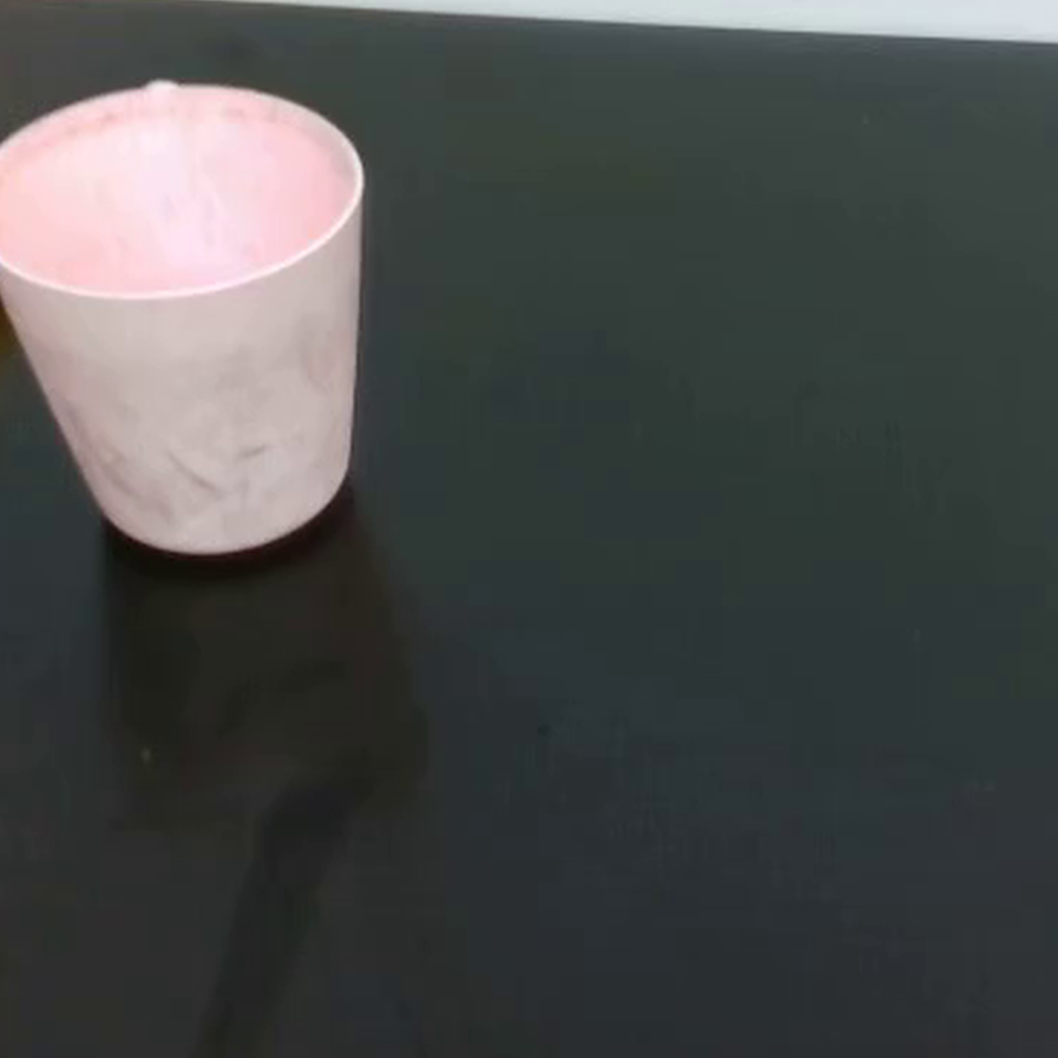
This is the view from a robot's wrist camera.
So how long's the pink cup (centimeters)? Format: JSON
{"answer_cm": 11.2}
